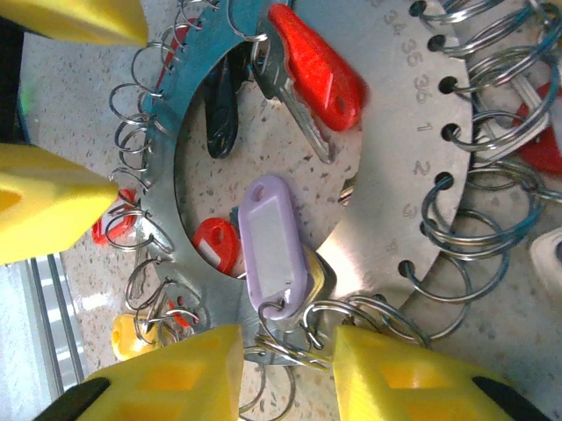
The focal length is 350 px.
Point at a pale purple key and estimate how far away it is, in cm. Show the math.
Position in the image: (274, 258)
Edge pixels: (261, 177), (284, 317)
Size in the image = √((284 − 261)² + (317 − 177)²) = 142 px
Actual size ≈ 4.8 cm
Depth = focal length × actual size ÷ size in the image = 350 × 4.8 ÷ 142 = 11.8 cm
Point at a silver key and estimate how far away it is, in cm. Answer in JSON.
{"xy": [276, 83], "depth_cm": 11.6}
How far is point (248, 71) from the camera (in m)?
0.133
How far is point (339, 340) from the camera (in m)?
0.083
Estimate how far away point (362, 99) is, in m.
0.099
